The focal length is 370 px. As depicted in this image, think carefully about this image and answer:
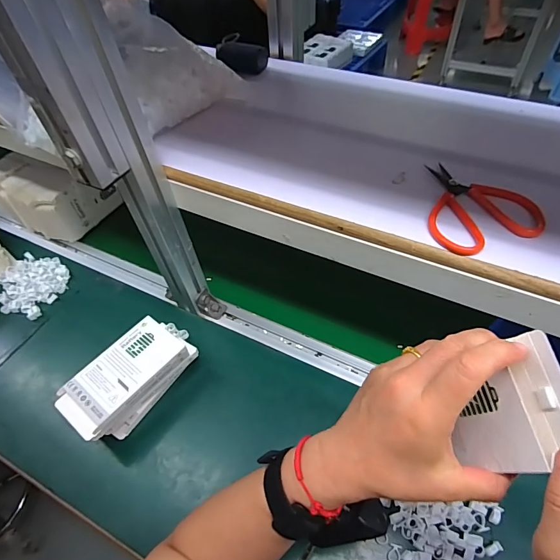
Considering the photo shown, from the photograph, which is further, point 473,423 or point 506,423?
point 473,423

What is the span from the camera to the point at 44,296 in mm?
619

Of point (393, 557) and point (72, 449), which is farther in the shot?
point (72, 449)

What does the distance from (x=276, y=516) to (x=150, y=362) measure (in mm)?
259

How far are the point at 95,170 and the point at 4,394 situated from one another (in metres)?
0.37

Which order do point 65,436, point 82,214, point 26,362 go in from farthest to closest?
point 82,214 > point 26,362 > point 65,436

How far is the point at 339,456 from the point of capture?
236mm

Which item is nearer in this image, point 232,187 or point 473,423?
point 473,423

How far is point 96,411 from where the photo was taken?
416mm

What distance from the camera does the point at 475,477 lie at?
0.712 ft

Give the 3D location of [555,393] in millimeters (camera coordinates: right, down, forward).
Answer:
(154, 64, 196)

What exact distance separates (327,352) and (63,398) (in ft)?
1.12

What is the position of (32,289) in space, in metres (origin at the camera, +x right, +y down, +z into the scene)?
(-0.402, 0.021, 0.625)

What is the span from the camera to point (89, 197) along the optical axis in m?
0.70

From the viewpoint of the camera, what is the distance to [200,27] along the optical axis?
1123mm

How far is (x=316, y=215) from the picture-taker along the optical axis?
0.38 meters

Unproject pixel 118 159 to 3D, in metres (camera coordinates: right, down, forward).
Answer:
(-0.157, -0.112, 0.389)

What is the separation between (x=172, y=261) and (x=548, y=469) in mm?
444

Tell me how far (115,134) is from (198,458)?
14.35 inches

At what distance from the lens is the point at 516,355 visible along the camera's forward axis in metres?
0.20

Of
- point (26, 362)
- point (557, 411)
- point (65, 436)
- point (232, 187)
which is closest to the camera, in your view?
point (557, 411)

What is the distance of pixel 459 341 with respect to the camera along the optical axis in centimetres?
22.5

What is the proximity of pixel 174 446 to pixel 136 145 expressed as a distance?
0.35 m
